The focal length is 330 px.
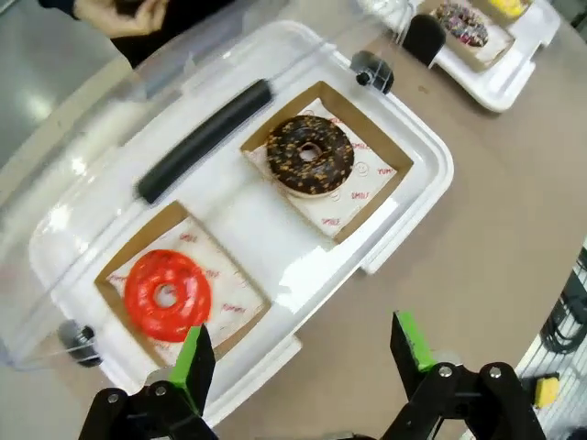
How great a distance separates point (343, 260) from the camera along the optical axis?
34.2cm

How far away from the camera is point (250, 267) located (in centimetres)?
34.1

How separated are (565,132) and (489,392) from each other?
0.574m

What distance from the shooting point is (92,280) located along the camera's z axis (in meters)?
0.320

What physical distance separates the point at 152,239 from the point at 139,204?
18.2cm

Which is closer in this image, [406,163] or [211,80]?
[211,80]

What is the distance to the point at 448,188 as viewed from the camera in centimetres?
38.0

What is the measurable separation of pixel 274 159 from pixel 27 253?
0.241 meters

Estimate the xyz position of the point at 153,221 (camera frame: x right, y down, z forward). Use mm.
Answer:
(-140, -2, 316)

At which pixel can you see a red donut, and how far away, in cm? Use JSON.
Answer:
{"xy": [167, 293], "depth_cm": 31.8}

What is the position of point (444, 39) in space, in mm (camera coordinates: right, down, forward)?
(199, -240, 355)

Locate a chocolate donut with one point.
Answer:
(309,154)

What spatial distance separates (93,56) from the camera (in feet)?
4.655

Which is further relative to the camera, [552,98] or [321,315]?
[552,98]

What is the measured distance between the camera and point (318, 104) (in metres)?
0.376

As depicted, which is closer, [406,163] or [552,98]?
[406,163]

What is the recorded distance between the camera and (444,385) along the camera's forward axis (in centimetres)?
8.3

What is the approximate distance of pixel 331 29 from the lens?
0.189 meters

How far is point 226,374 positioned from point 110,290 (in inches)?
5.93
